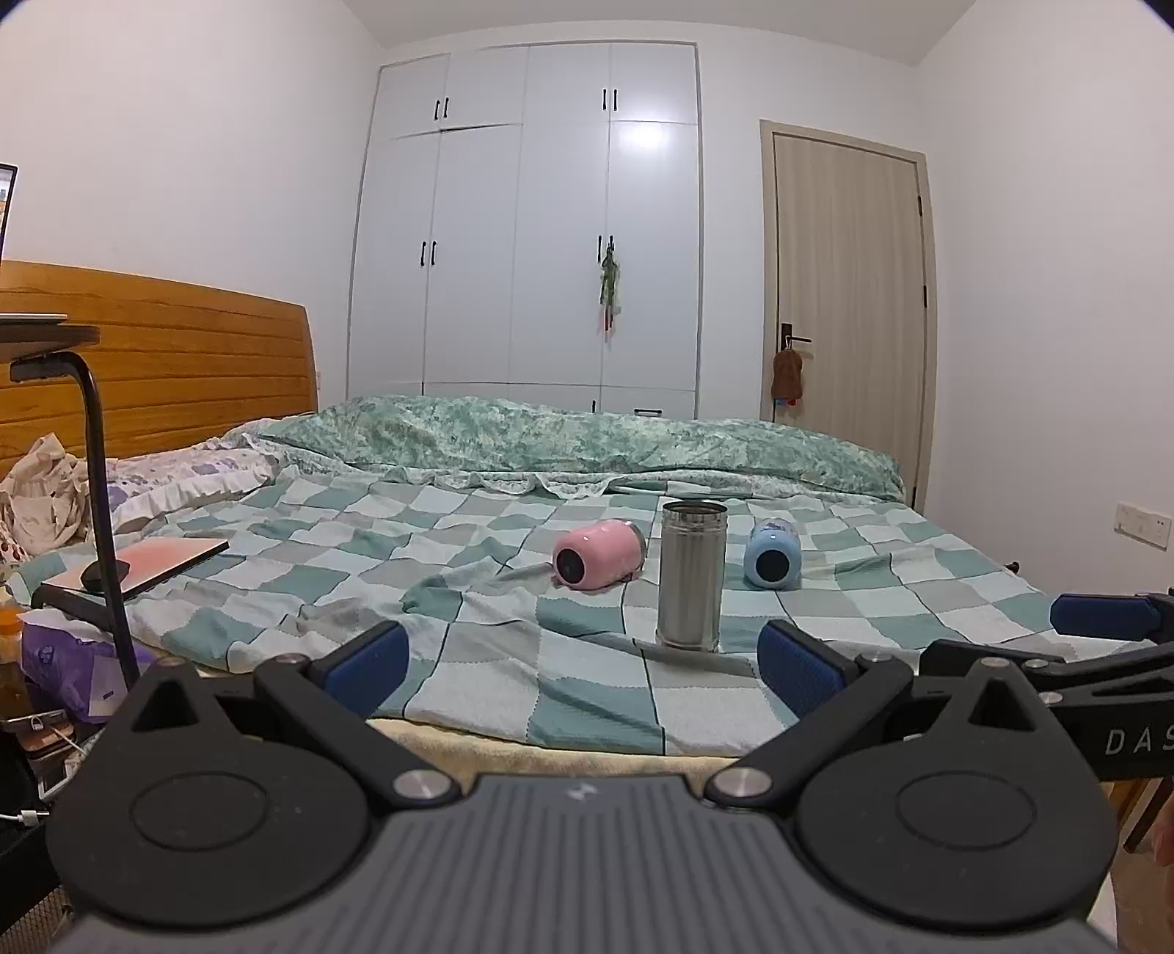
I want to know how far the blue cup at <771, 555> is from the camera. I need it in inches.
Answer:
It's about 27.5 in away.
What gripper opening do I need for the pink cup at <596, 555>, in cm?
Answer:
roughly 8.0 cm
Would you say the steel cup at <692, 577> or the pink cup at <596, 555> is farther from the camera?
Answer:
The pink cup, by depth.
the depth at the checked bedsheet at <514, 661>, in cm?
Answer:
The depth is 45.5 cm.
